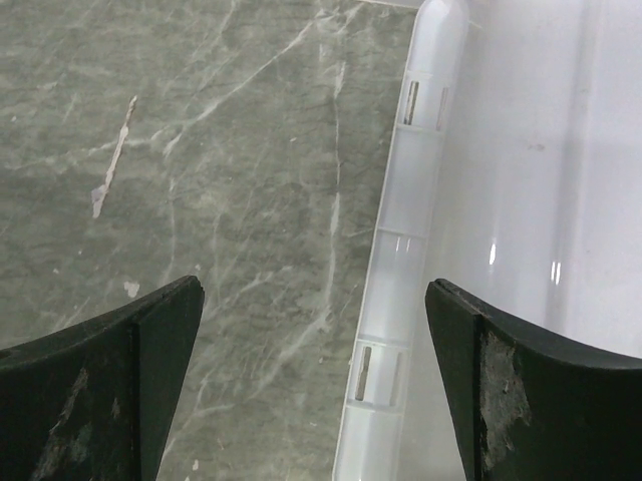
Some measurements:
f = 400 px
The range from the camera to the spot at pixel 63,256 is 30.5 centimetres.
The z-distance from the camera to the spot at pixel 336,60 is 32.0 centimetres.
Along the camera's viewing axis, the spot at pixel 263,160 is 30.9 centimetres out.
The depth at the spot at pixel 304,439 is 27.5 centimetres.
In camera coordinates, the spot at pixel 321,30 has a depth of 32.5 centimetres.
The camera sees the spot at pixel 555,24 at a depth of 31.4 centimetres.
The real-world distance between the spot at pixel 304,439 and the spot at pixel 336,60 is approximately 29.0 centimetres.
